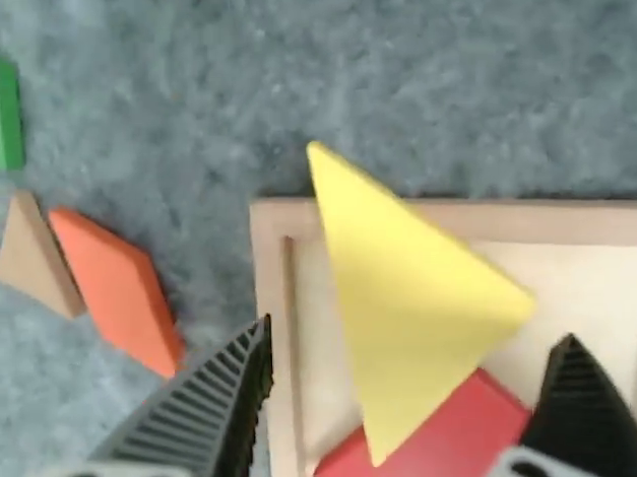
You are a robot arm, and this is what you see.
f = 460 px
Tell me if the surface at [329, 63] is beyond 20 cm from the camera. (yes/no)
No.
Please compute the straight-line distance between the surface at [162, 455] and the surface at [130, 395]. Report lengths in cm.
They're about 11.2 cm apart.
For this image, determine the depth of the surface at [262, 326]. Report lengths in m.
Depth: 0.114 m.
